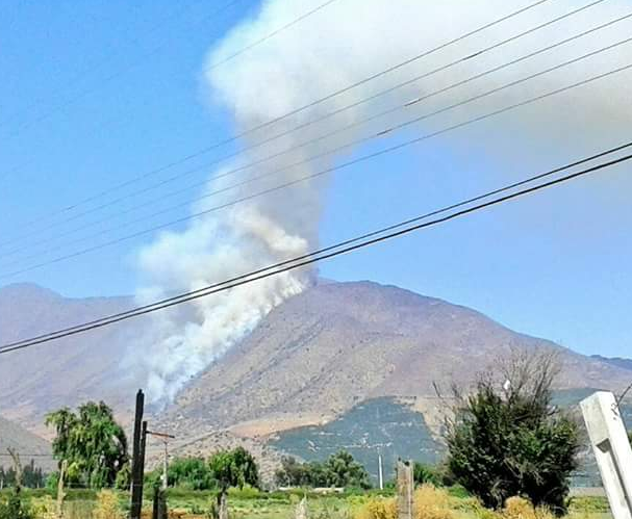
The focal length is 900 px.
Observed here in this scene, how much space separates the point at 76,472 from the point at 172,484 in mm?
17539

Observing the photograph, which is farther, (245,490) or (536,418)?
(245,490)

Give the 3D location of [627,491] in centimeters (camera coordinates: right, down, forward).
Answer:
(66, 49, 191)

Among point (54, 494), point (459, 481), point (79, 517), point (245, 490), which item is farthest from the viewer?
point (245, 490)

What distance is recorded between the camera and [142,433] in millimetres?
19016

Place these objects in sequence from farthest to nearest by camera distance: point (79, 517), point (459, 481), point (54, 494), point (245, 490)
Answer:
point (245, 490)
point (54, 494)
point (459, 481)
point (79, 517)

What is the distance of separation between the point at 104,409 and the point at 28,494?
30.2 meters

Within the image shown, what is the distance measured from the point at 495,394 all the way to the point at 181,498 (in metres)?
26.7

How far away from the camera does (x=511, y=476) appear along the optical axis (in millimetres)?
26312

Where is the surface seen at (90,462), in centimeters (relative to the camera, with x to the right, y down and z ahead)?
(-1601, 1439, 6406)

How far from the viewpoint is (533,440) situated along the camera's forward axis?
2642 cm

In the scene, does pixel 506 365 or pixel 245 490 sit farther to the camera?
pixel 245 490

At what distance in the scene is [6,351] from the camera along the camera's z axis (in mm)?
28344

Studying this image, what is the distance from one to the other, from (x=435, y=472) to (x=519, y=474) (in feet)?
21.8

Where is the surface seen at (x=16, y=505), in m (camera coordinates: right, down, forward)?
(-7.30, 6.00, 22.00)

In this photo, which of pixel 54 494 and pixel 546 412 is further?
pixel 54 494

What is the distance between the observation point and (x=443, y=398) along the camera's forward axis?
30984 millimetres

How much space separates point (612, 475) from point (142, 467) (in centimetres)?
1812

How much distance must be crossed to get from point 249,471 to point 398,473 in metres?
70.4

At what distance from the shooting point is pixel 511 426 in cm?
2714

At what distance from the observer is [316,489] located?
7794cm

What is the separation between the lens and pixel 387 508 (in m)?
21.4

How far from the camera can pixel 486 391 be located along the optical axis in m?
28.0
